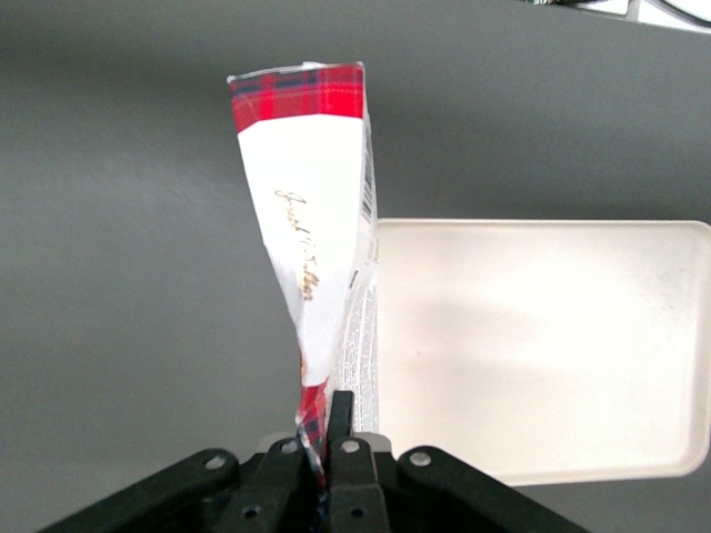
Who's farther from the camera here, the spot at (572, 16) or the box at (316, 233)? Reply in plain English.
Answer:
In this photo, of the spot at (572, 16) and the box at (316, 233), the more distant one is the spot at (572, 16).
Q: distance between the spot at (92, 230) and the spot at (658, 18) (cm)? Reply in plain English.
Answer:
The segment joining the spot at (92, 230) and the spot at (658, 18) has a length of 55.6 centimeters.
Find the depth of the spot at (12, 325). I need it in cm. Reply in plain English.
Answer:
From where the picture was taken, the spot at (12, 325) is about 37.1 centimeters away.
